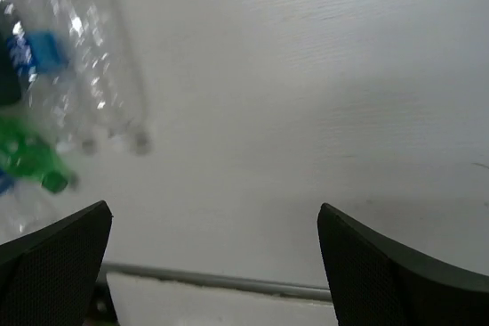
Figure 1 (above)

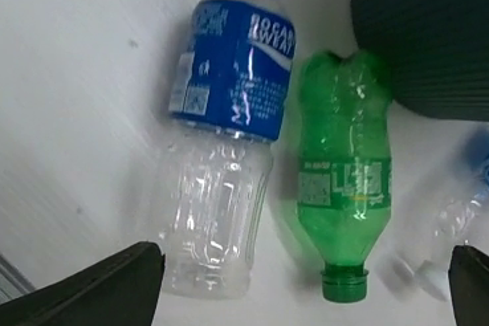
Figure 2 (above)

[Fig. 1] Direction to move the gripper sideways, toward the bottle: left.
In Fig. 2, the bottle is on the right.
